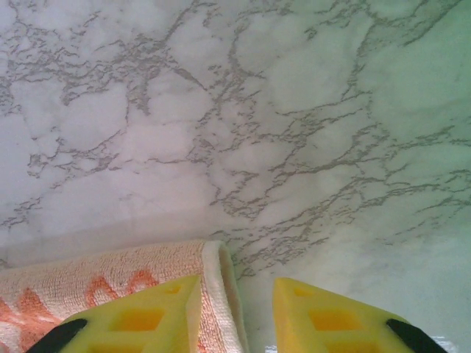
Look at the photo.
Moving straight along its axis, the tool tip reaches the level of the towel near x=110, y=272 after 0.027 m.
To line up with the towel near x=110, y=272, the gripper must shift left.
